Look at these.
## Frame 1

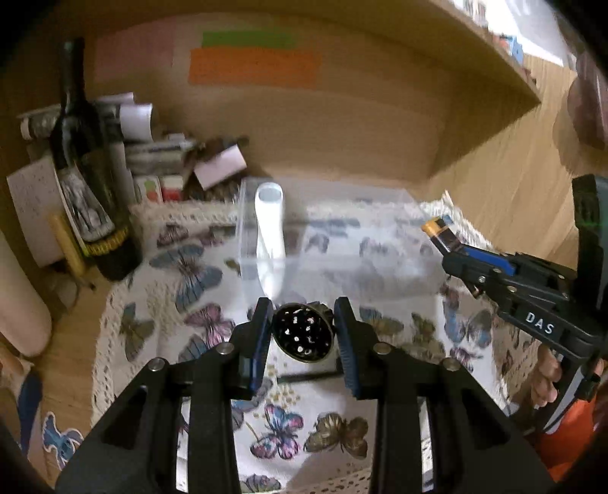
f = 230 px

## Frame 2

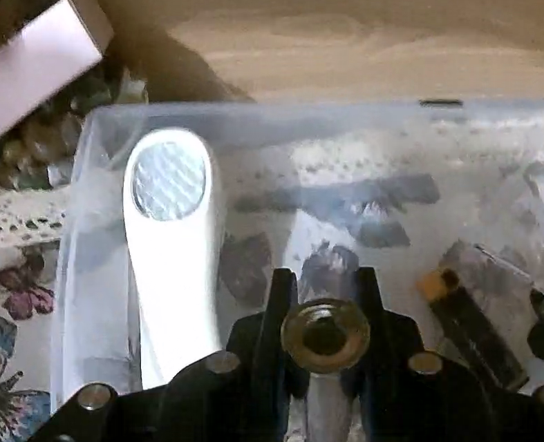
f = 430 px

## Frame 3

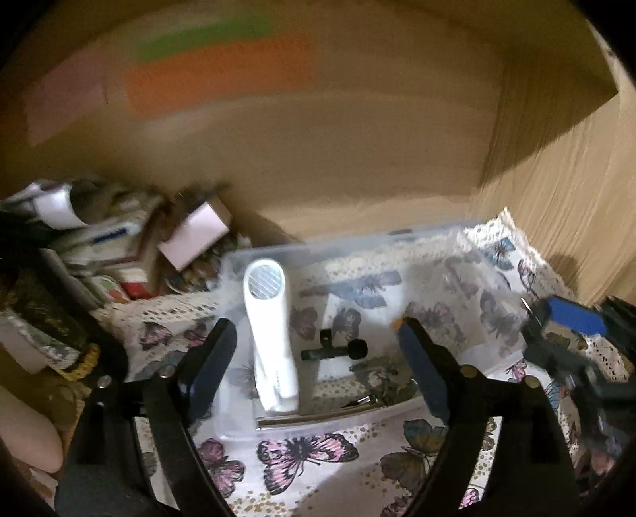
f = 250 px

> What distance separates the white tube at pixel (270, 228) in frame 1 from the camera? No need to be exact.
265mm
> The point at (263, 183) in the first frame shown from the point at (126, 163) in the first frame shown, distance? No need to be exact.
185mm
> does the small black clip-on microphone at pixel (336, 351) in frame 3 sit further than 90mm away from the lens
yes
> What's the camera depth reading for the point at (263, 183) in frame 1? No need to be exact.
303mm
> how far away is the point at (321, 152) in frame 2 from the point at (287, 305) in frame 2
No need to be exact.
162mm
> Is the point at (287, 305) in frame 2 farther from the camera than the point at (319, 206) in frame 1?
no
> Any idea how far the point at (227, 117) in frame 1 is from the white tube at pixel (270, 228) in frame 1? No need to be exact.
211mm
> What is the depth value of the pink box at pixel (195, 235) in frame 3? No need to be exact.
215mm
